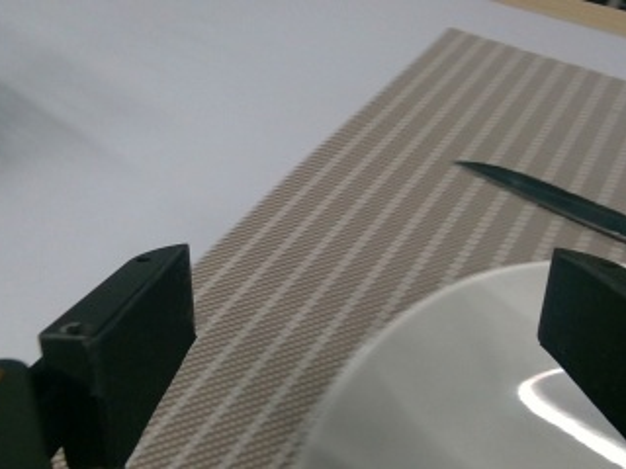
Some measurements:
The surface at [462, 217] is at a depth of 18.3 centimeters.
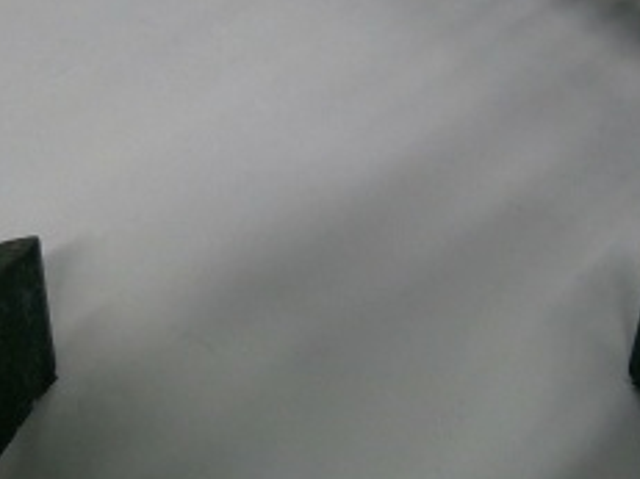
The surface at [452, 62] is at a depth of 15.1 centimeters.
